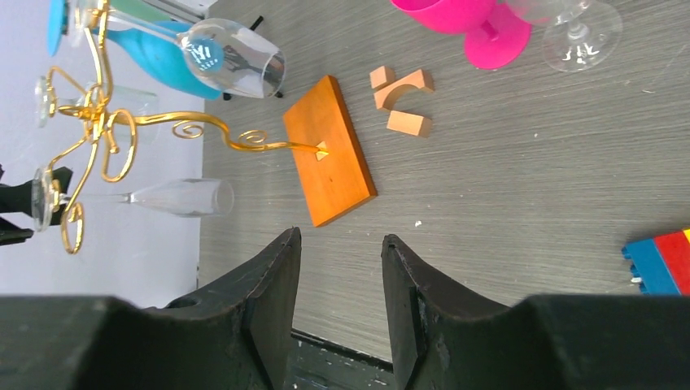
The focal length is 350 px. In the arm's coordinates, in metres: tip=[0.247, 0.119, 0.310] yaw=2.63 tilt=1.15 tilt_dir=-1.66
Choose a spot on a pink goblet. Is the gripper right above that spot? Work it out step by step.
Pink goblet: pixel (480, 18)
Where the gripper would land: (532, 233)
Gap right in the picture: about -0.007 m
Gap up in the picture: about 0.194 m
Picture right, in the arm's axes = (cos(yaw), sin(yaw)) = (cos(2.63), sin(2.63)) = (-0.872, 0.490)
Picture up, in the arm's axes = (-sin(yaw), cos(yaw)) = (-0.490, -0.872)
Move = gap right * picture right + gap up * picture up = -0.007 * (-0.872, 0.490) + 0.194 * (-0.490, -0.872) = (-0.089, -0.173) m
New position = tip + move = (0.247, 0.119) + (-0.089, -0.173) = (0.158, -0.054) m
Distance to move = sqrt((-0.089)^2 + (-0.173)^2) = 0.195 m
Lined up (within 0.02 m)? 0.195 >= 0.02, so no
